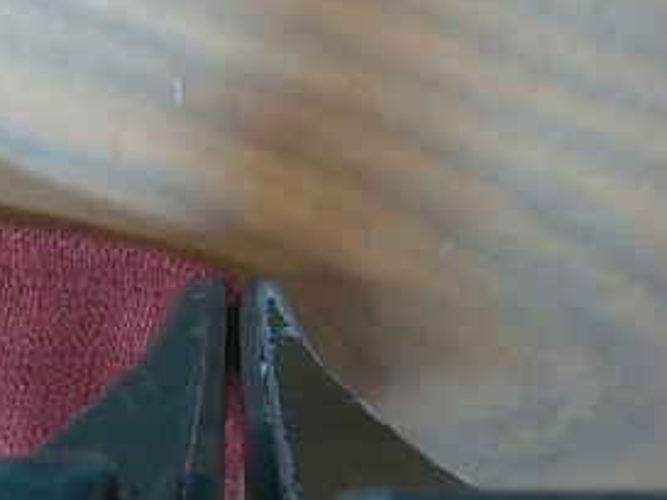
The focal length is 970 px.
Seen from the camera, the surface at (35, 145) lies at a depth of 15.5 centimetres.
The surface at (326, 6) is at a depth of 15.0 centimetres.
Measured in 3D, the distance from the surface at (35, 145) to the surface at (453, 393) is 8.2 centimetres.
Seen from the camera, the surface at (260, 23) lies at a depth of 15.0 centimetres.
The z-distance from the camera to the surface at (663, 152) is 15.7 centimetres.
